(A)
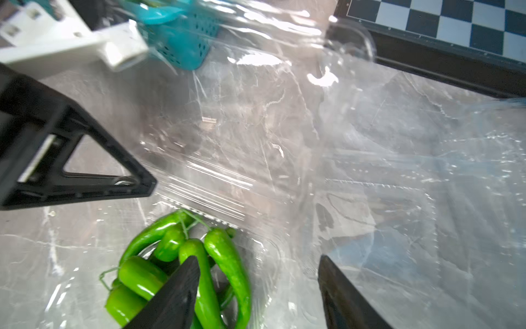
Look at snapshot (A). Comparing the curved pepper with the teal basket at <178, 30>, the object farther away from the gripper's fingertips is the teal basket.
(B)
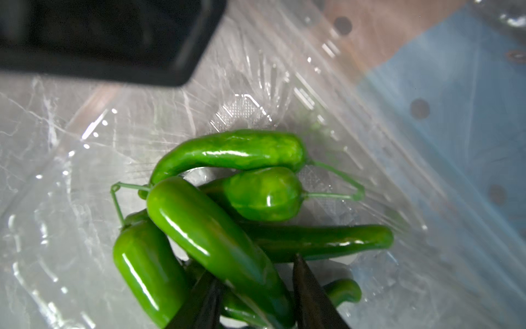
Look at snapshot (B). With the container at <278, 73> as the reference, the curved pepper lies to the left in the picture.
